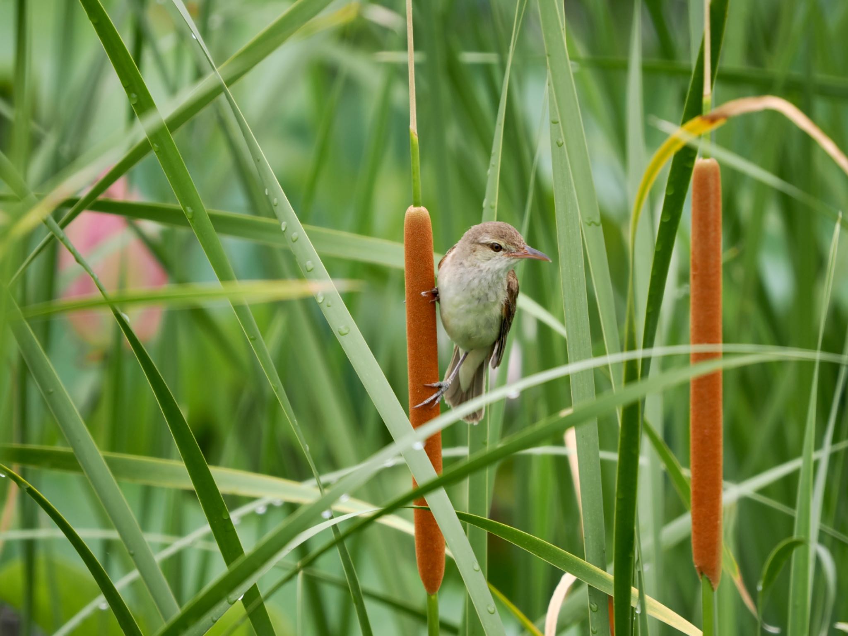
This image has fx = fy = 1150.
What's the pink blurred flower at x=109, y=269's width? A rough figure will do. 0.11 meters, roughly.
how long the brown cattail spike at x=707, y=382 is? A rough figure will do. Approximately 0.25 meters.
How far does the camera sit from the brown cattail spike at x=707, y=382? A rough figure will do. Approximately 0.67 meters.
